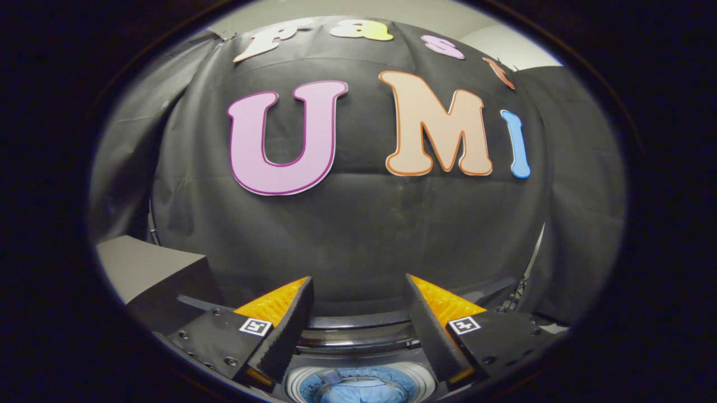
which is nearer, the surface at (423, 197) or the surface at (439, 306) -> The surface at (439, 306)
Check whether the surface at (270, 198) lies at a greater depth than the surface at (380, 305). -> No
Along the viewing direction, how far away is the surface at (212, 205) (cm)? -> 34.9 cm
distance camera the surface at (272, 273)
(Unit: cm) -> 39.3 cm
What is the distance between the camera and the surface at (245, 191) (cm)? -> 35.7 cm
